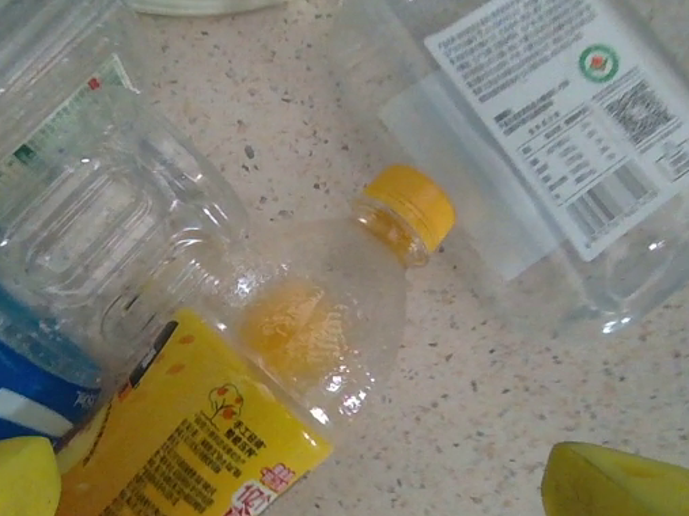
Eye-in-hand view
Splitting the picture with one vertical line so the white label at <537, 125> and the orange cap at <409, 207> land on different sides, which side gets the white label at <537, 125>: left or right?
right

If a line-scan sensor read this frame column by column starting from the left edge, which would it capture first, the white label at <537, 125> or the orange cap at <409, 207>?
the orange cap

